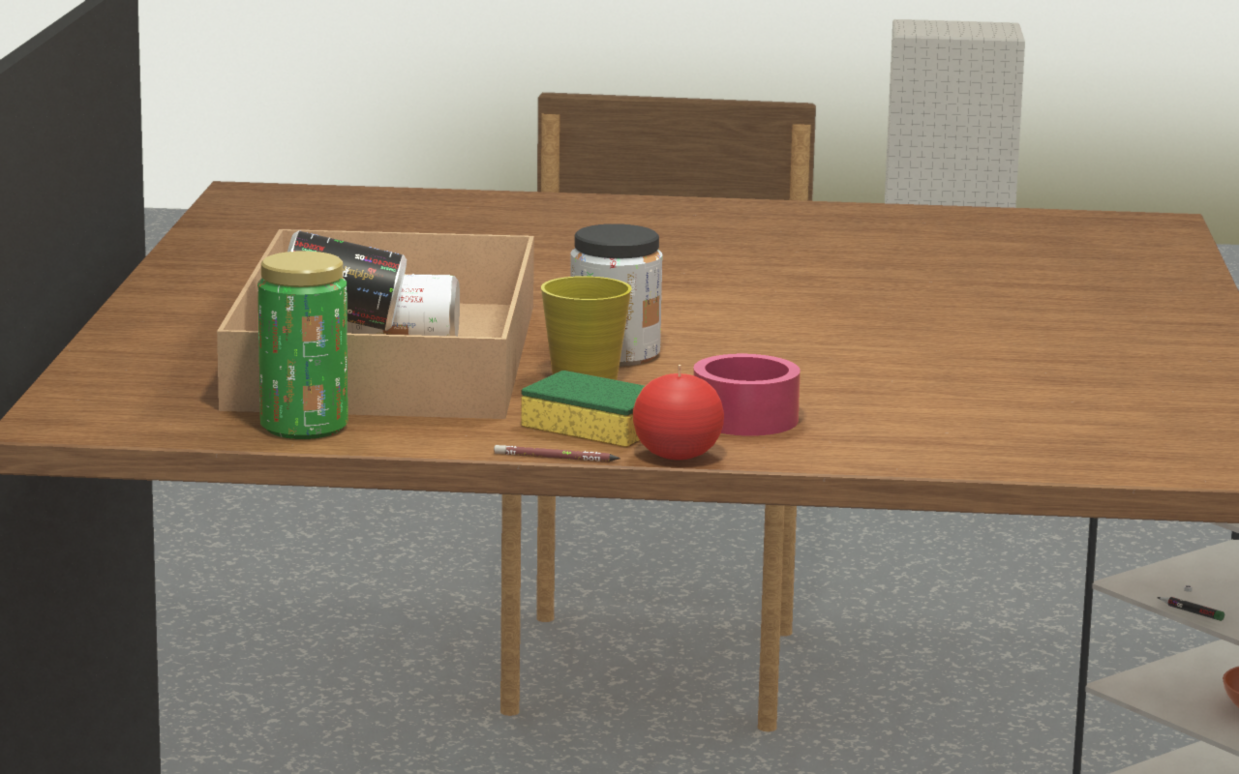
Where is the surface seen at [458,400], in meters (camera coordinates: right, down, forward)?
(-0.145, 0.012, 2.710)

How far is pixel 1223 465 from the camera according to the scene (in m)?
2.62

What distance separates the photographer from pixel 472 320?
9.883 feet

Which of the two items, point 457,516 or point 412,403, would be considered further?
point 457,516

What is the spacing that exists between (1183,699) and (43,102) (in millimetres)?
1624

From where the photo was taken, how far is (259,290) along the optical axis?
2.62 m

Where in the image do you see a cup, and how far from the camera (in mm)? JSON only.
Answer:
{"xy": [586, 323], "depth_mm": 2766}

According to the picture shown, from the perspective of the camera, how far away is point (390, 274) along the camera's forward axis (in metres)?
2.83

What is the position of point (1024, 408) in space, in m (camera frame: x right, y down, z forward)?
(0.373, 0.020, 2.771)

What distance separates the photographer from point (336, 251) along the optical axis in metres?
2.83

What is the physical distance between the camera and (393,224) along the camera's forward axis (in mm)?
3399

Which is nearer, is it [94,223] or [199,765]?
[94,223]

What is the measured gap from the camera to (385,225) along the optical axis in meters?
3.39

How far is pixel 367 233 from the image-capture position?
3.06m

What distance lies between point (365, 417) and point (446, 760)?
163.6 centimetres

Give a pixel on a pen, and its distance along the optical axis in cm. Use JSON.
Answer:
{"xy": [555, 453], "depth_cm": 260.4}

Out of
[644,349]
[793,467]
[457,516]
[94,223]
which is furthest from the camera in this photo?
[457,516]

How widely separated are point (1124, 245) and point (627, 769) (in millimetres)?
1254

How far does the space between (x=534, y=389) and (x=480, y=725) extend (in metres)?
1.78
